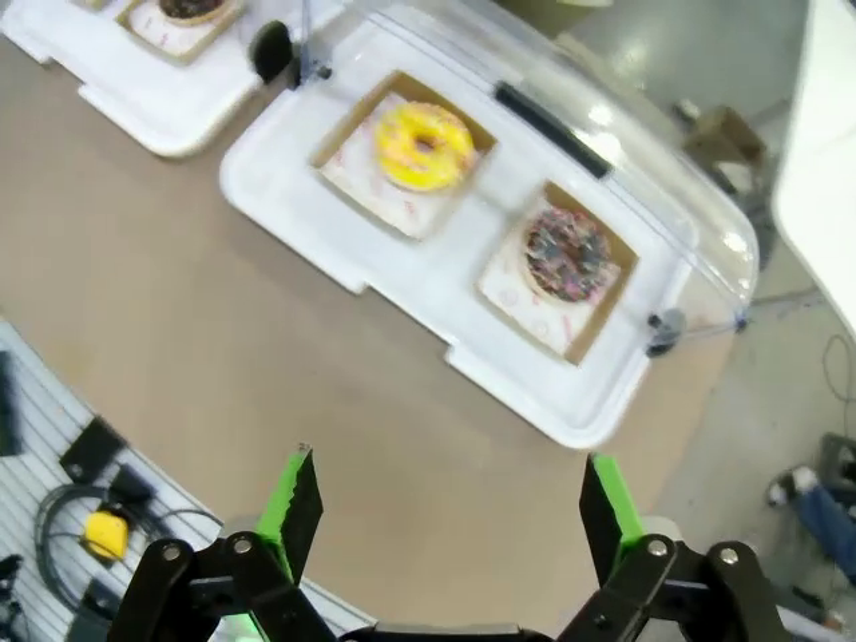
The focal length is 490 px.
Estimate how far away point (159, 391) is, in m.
0.412
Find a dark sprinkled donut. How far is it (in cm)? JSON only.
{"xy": [566, 248], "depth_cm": 45.3}
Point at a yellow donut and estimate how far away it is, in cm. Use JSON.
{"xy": [425, 150], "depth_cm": 45.4}
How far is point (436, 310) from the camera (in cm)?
46.2
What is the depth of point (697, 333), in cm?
51.9
